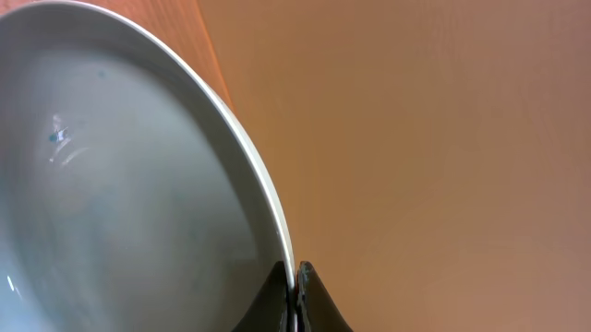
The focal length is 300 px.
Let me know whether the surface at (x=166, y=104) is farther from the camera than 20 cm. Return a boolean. false
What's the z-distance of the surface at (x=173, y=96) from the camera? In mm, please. 121 mm
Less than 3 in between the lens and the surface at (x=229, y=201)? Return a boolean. false
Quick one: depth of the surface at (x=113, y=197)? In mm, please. 143 mm
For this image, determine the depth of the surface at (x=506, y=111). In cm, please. 40.5 cm
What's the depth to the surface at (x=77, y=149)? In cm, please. 14.1 cm
